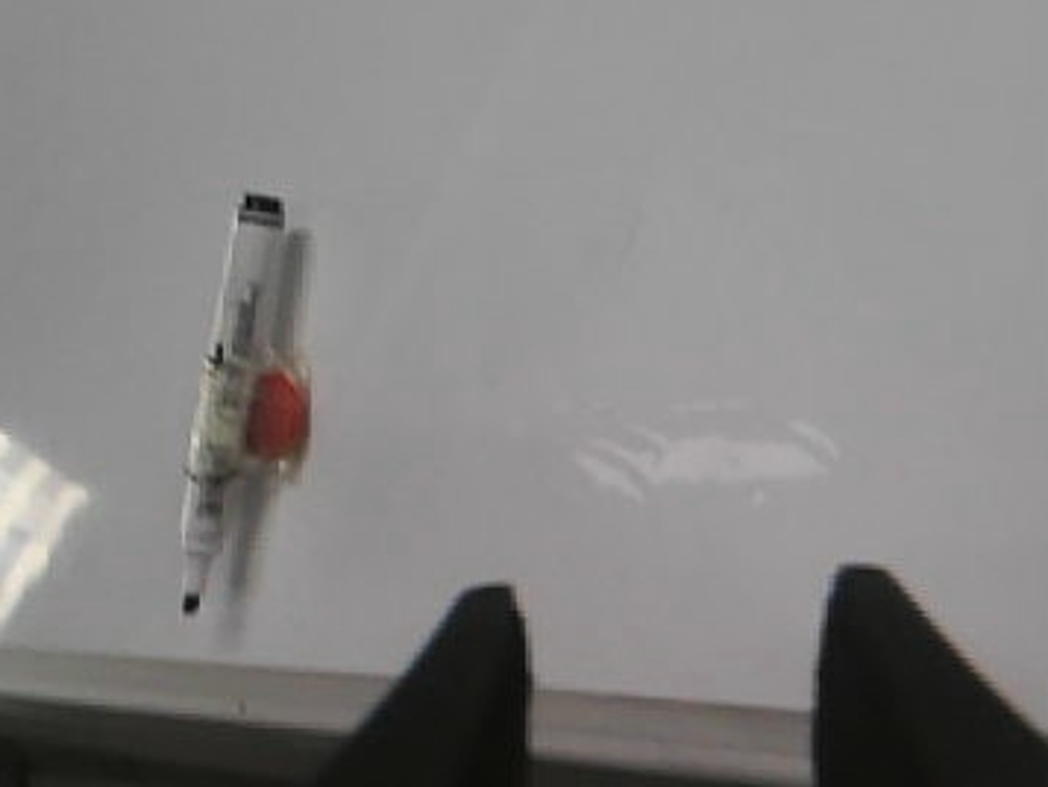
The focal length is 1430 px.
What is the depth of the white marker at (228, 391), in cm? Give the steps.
Physical size: about 13.7 cm
Opposite edges: (185, 612), (266, 197)
Size in the image = sqrt((266 - 185)^2 + (612 - 197)^2) = 423 px
Depth = focal length * physical size / size in the image = 1430 * 13.7 / 423 = 46.3 cm
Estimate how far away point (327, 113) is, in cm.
47.2
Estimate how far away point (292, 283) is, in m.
0.48
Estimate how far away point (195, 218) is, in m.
0.51
